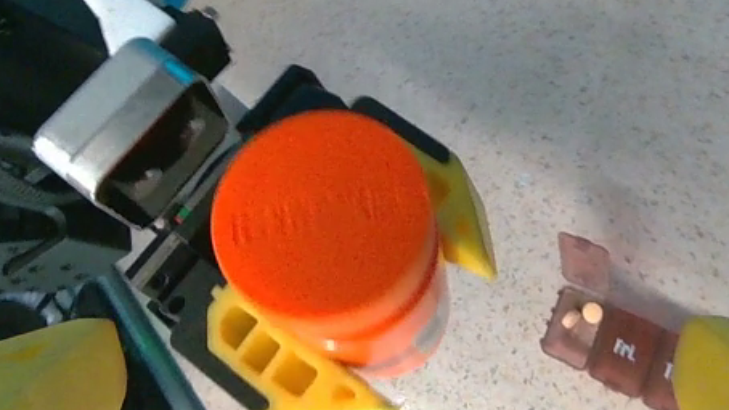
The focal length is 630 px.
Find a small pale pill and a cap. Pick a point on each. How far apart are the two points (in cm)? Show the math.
Small pale pill: pixel (593, 312), depth ≈ 33.4 cm
Cap: pixel (326, 232), depth ≈ 13.8 cm
Gap across the image ≈ 14.6 cm
Depth gap = 33.4 - 13.8 = 19.6 cm
Distance = √(gap across the image² + depth gap²) = √(14.6² + 19.6²) = 24.4 cm
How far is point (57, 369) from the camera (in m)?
0.076
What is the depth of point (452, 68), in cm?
46.7
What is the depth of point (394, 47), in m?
0.506
